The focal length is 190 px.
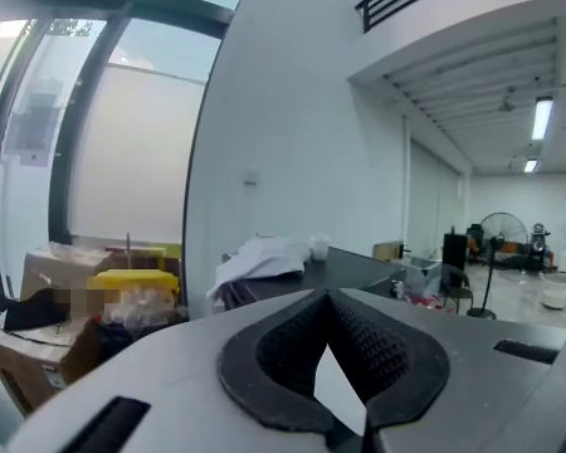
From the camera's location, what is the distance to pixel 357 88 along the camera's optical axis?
151.6 cm

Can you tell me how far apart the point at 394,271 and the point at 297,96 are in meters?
1.380

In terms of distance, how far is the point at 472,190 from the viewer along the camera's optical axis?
11.410 ft

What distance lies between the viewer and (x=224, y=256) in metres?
0.813

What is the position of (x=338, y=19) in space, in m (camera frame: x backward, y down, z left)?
(-1.278, -2.221, -0.490)

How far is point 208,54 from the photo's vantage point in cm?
121.3

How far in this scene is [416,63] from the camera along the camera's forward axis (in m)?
1.187

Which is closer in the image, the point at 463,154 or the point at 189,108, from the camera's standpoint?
the point at 189,108

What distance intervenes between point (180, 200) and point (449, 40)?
7.708 feet

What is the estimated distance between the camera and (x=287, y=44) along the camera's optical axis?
3.735ft

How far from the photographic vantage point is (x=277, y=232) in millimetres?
1371

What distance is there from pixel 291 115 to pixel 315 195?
0.650m

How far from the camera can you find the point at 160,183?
127.3 cm

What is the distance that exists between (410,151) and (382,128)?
1038 mm

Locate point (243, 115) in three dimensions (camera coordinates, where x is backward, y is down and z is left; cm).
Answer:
(-113.2, -71.7, 28.5)

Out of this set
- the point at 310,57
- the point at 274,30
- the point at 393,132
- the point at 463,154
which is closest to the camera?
the point at 274,30

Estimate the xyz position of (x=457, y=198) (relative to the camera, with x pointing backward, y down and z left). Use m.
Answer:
(-3.650, -0.598, -4.479)

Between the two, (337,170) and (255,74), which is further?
(337,170)

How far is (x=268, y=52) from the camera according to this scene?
109.8cm

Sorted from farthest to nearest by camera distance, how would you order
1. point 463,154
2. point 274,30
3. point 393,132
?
point 463,154, point 393,132, point 274,30

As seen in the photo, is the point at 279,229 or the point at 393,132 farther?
the point at 393,132

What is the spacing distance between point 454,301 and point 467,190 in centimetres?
351.5

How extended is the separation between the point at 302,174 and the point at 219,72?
0.922 meters
